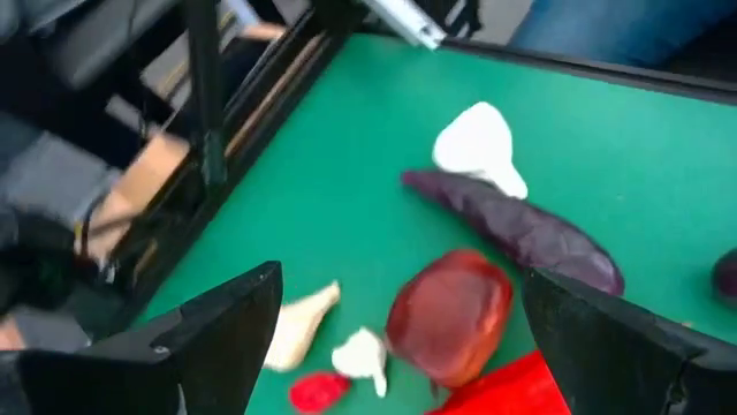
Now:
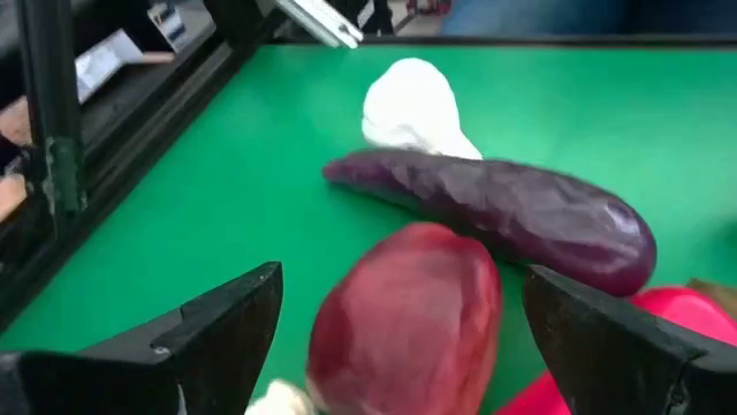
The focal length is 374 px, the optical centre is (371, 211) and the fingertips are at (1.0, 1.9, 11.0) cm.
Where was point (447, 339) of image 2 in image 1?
[467, 333]
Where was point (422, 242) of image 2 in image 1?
[461, 265]
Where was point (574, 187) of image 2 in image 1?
[575, 238]
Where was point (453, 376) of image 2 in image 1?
[466, 353]
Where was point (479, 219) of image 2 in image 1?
[506, 248]
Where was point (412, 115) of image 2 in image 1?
[473, 157]
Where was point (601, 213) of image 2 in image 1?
[588, 261]
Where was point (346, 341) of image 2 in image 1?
[409, 326]
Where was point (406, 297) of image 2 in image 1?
[446, 302]
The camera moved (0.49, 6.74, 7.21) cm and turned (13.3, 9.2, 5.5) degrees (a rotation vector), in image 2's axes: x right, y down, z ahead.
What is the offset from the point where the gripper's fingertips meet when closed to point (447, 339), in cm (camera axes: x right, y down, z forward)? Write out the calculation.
In image 1: (467, 333)
Lens distortion: small
Without the rotation = (467, 333) rotated by (-13.3, -9.2, -5.5) degrees = (428, 425)
Shift in y = 425 - 339 = 86 px
Pixels from centre = 425 - 211 = 214 px
Depth = (focal length * move down - pixels from centre * move ahead) / shift = (374 * 6.74 - 214 * 7.21) / 86 = (2520.76 - 1542.94) / 86 = 977.82 / 86 = 11.4 cm
Right of the camera = (x - centre x) * depth / focal length = (447 - 371) * 11.4 / 374 = 2.3 cm
Down from the camera = (y - centre y) * depth / focal length = (339 - 211) * 11.4 / 374 = 3.9 cm
Offset = (right, down, depth) - fingertips = (2.3, 3.9, 11.4) - (1.0, 1.9, 11.0) = (1.3, 2.0, 0.4) cm
Between the fingers? no
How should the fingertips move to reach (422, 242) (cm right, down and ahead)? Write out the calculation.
In image 1: (461, 265)
Lens distortion: small
Without the rotation = (461, 265) rotated by (-13.3, -9.2, -5.5) degrees = (412, 349)
Shift in y = 349 - 242 = 107 px
Pixels from centre = 349 - 211 = 138 px
Depth = (focal length * move down - pixels from centre * move ahead) / shift = (374 * 6.74 - 138 * 7.21) / 107 = (2520.76 - 994.98) / 107 = 1525.78 / 107 = 14.3 cm
Right of the camera = (x - centre x) * depth / focal length = (422 - 371) * 14.3 / 374 = 2.0 cm
Down from the camera = (y - centre y) * depth / focal length = (242 - 211) * 14.3 / 374 = 1.2 cm
Offset = (right, down, depth) - fingertips = (2.0, 1.2, 14.3) - (1.0, 1.9, 11.0) = (1.0, -0.7, 3.3) cm
Between the fingers? no
